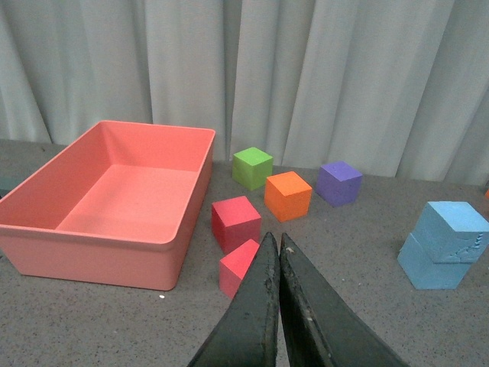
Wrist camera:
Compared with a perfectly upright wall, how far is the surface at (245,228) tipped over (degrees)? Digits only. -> 0
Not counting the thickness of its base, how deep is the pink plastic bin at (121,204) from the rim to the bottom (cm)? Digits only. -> 10.2
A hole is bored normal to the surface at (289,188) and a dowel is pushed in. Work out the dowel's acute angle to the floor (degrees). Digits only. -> 85
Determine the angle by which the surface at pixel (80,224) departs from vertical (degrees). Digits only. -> 89
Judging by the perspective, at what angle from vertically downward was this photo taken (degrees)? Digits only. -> 58
